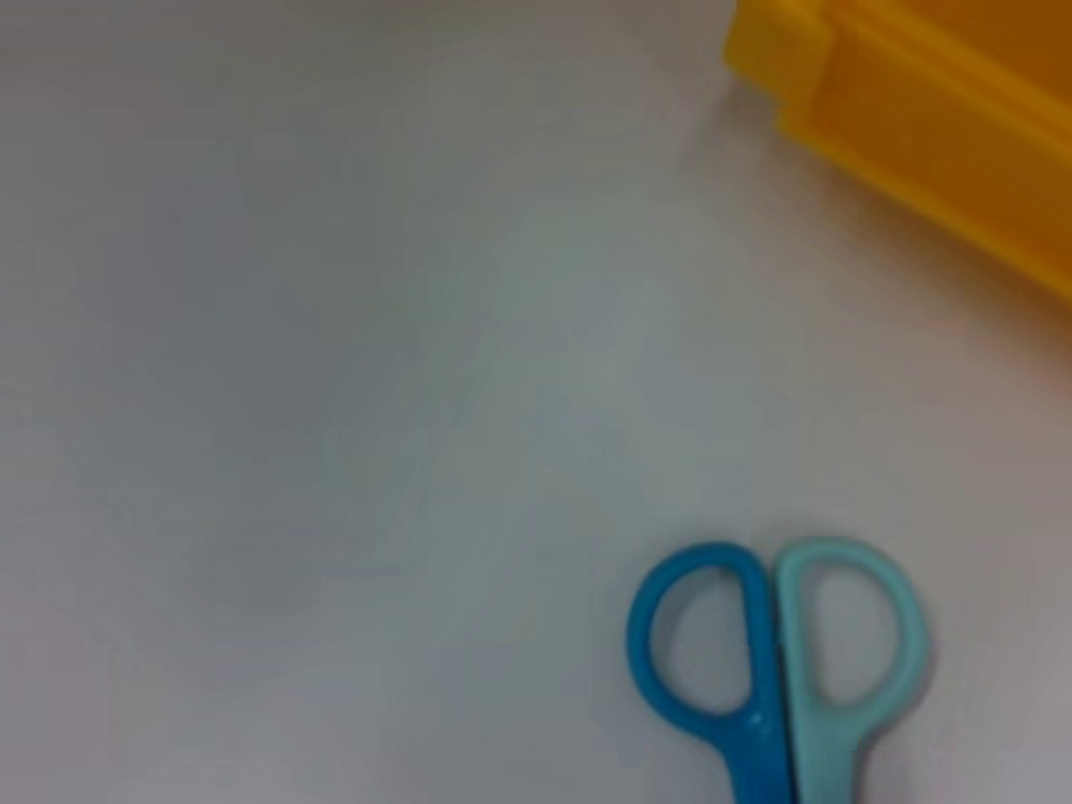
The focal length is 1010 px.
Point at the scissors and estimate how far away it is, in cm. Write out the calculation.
Location: (798, 757)
Endpoints: (632, 670), (925, 670)
Size in the image = 925 - 632 = 293 px
True size: about 5.2 cm
Distance from the camera = focal length * true size / size in the image = 1010 * 5.2 / 293 = 17.9 cm
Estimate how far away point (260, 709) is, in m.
0.186
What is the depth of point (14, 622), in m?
0.187
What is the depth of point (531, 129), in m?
0.199
